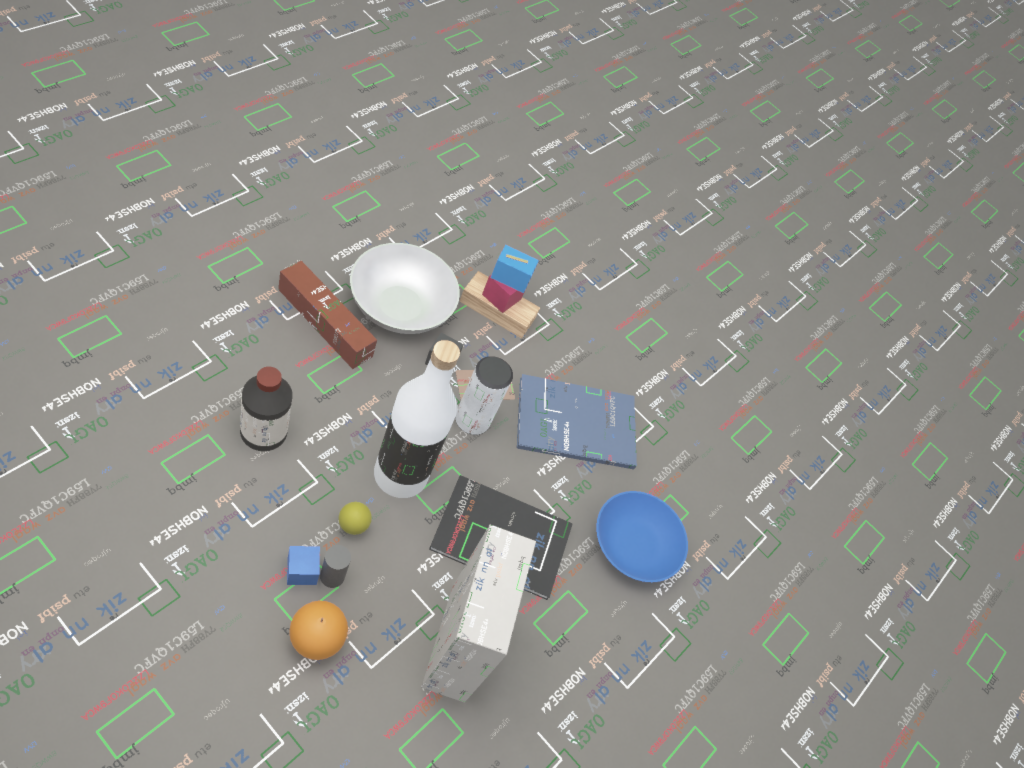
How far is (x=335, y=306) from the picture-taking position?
133.9cm

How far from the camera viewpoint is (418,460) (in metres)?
1.166

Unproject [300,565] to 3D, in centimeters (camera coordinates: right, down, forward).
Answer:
(-26.0, 22.3, 112.7)

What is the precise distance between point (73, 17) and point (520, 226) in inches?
33.30

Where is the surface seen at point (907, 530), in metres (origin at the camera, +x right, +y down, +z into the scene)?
(0.629, 0.233, 1.461)

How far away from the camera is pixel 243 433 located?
1.219m

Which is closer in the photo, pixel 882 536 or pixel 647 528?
pixel 647 528

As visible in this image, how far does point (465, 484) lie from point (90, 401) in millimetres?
508

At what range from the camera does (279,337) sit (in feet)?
4.394

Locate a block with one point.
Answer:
(507,319)

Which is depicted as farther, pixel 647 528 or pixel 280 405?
pixel 647 528

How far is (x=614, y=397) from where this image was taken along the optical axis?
1432 mm

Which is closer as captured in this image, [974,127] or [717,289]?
[717,289]

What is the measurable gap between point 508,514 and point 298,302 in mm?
441

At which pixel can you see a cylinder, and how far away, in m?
[335, 566], 1.110 m

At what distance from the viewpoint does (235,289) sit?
1364 mm

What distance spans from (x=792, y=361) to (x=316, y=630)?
94.7 centimetres

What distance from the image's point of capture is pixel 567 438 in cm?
136.6

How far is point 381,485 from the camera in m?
1.246
